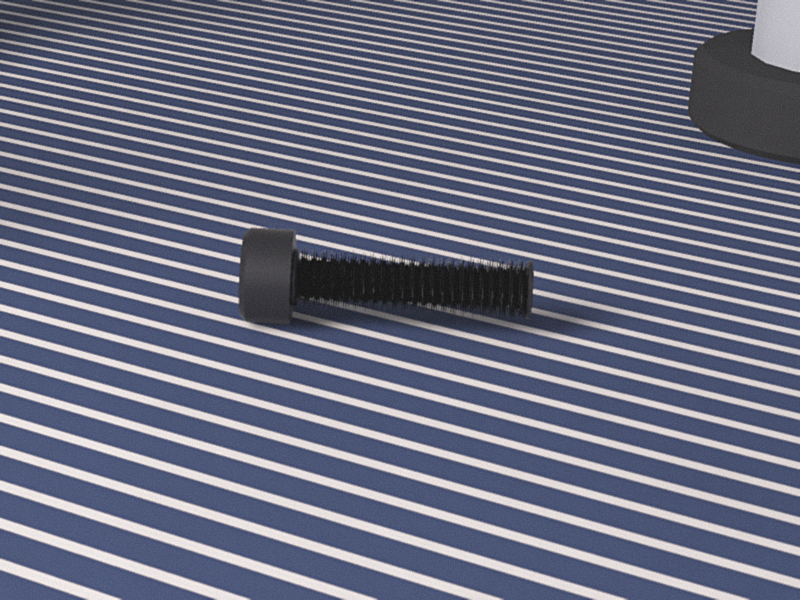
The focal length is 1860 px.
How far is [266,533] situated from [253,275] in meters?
0.132

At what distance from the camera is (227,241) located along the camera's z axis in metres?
0.680

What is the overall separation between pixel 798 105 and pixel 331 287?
285 mm

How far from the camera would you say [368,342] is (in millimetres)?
599

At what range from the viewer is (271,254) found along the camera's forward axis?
1.946 feet

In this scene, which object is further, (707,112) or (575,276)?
(707,112)

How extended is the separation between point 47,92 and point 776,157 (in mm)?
330

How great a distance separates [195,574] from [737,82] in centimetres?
43.4

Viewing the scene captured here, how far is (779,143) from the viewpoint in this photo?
803 millimetres

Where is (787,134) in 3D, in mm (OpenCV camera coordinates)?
(167, -71, 800)

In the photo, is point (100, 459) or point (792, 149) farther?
point (792, 149)

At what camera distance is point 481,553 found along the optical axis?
1.560ft

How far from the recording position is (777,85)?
798 mm

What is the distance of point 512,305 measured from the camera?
603 mm

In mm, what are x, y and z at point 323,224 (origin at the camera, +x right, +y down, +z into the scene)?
(-29, -29, 703)

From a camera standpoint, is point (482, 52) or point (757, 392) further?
point (482, 52)

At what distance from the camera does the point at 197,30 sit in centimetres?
97.5
